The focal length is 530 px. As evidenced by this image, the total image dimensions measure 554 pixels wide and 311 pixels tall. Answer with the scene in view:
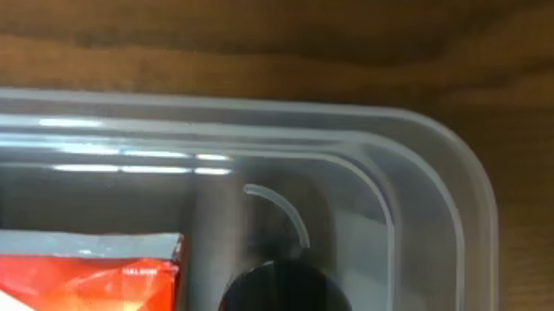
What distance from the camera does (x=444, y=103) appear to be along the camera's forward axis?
7.41 inches

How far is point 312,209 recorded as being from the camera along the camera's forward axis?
0.184 m

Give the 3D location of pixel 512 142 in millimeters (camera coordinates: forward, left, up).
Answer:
(190, -86, 5)

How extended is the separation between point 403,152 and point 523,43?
0.062 m

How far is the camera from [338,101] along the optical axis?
0.610 ft

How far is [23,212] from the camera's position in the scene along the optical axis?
0.178 m

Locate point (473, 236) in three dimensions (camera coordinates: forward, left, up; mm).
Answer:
(178, -68, -28)

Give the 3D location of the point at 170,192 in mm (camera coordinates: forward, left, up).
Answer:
(181, 36, -13)

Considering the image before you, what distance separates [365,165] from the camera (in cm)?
18.3

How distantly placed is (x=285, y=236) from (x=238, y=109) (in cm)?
4.7

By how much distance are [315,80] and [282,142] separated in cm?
2.4

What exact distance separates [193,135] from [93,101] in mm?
35

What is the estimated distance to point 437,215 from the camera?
0.179 m

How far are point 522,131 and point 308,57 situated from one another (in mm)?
82

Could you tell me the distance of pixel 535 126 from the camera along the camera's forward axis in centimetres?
19.1

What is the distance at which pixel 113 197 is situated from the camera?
18.0 centimetres

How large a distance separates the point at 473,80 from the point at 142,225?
5.01 inches

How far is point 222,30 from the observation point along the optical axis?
0.184 m
